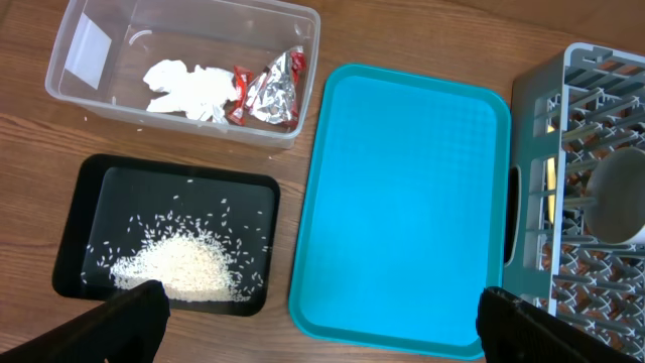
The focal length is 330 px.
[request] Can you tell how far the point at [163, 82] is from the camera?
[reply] 474 millimetres.
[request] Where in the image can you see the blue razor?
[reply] Can't see any blue razor.
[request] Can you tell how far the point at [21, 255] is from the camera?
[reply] 444 millimetres.
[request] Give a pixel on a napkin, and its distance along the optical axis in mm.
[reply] [192, 89], 478 millimetres
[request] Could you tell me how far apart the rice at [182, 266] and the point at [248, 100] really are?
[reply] 258 millimetres.
